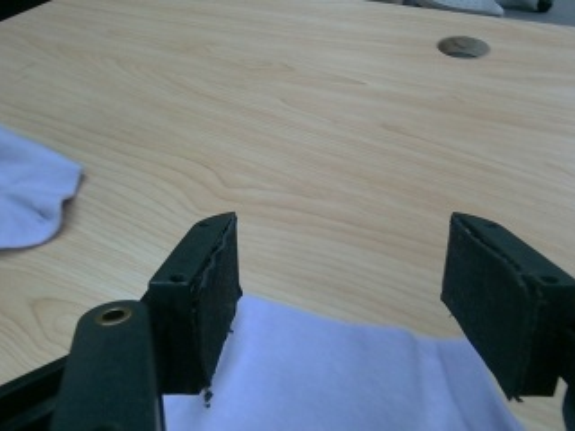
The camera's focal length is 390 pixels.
From the look of it, the point at (442,69) is 0.340 m from the camera.
Of the point at (180,79) and the point at (270,277), the more remote from the camera is the point at (180,79).
The depth of the point at (326,114) is 0.307 m.
The distance from the camera to the point at (247,395) is 0.165 m.
Between the point at (561,320) and the point at (335,20), the one more in the foreground is the point at (561,320).
